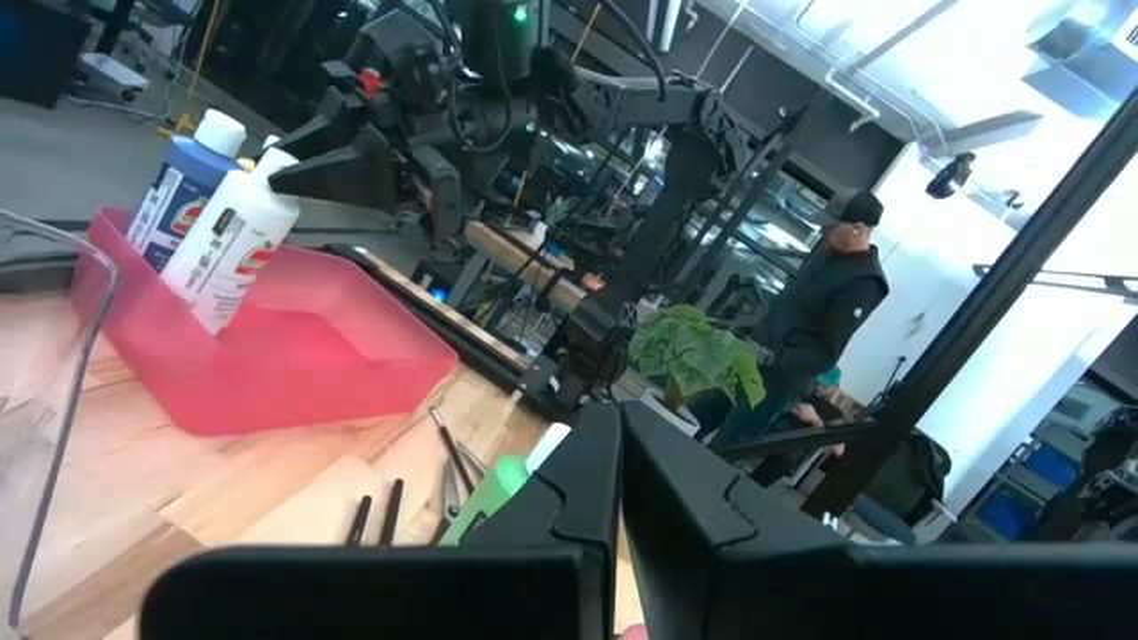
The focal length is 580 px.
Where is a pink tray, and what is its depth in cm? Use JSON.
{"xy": [255, 374], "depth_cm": 35.4}
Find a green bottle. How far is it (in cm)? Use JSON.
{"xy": [500, 479], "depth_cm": 25.7}
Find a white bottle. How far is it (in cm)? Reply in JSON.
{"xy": [246, 221], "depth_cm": 37.0}
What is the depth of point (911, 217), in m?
4.42
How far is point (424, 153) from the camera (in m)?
0.38
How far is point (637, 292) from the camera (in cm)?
73.8
